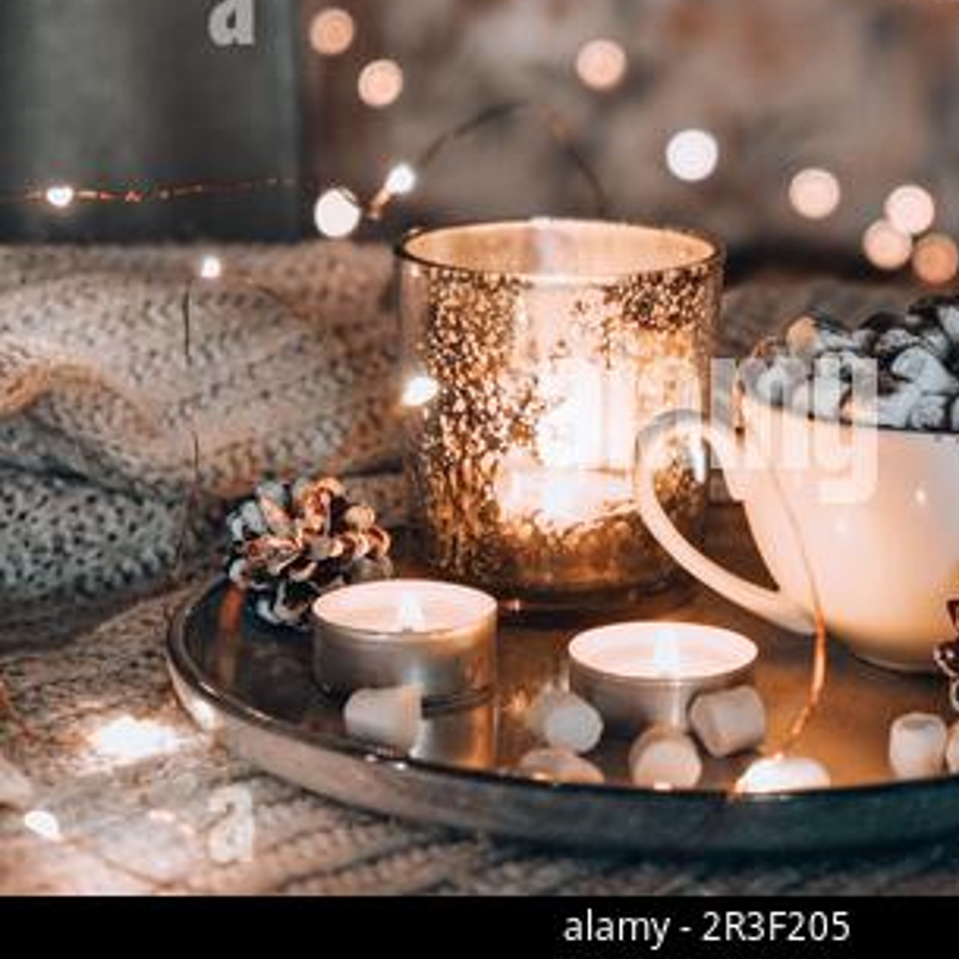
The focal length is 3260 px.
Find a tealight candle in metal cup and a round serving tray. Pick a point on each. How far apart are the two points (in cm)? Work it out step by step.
Tealight candle in metal cup: at (655, 671), depth: about 69.5 cm
Round serving tray: at (658, 819), depth: about 63.6 cm
Offset across the image: about 2.5 cm
Depth offset = 69.5 - 63.6 = 5.9 cm
Total distance = sqrt(offset across the image^2 + depth offset^2) = sqrt(2.5^2 + 5.9^2) = 6.4 cm
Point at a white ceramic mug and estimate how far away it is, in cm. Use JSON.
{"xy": [919, 514], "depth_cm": 68.9}
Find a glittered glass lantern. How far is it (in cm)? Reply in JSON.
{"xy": [551, 400], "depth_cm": 74.4}
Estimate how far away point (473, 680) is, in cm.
69.7
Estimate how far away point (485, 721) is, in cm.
68.9
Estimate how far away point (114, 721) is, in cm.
70.7
